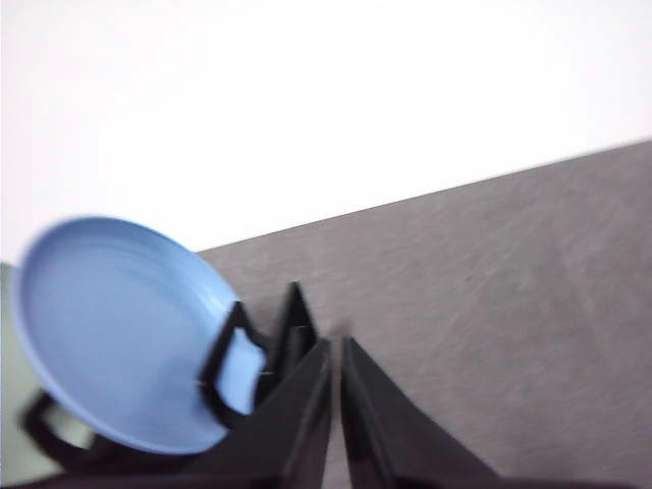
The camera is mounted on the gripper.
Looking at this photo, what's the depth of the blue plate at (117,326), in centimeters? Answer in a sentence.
The z-distance from the camera to the blue plate at (117,326) is 34.4cm.
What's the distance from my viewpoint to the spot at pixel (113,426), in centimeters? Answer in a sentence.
The range from the camera to the spot at pixel (113,426) is 27.6cm.
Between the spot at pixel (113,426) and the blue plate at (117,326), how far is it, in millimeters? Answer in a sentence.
The direct distance between the blue plate at (117,326) and the spot at pixel (113,426) works out to 88mm.
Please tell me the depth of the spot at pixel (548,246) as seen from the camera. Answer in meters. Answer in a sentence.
From the lens, the spot at pixel (548,246) is about 0.474m away.
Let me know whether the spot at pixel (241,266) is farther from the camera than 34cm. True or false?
true
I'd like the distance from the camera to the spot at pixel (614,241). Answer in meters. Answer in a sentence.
From the lens, the spot at pixel (614,241) is about 0.445m away.
